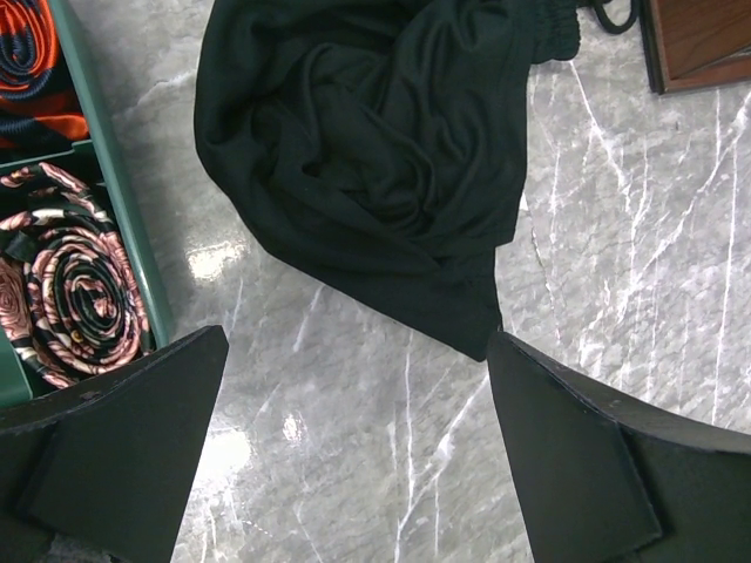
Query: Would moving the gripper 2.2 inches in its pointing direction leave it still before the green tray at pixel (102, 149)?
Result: yep
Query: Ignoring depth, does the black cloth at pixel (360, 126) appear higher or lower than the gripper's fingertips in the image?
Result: higher
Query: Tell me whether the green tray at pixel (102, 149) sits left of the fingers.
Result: yep
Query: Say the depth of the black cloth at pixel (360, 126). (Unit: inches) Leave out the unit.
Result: 10
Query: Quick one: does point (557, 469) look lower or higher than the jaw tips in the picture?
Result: lower
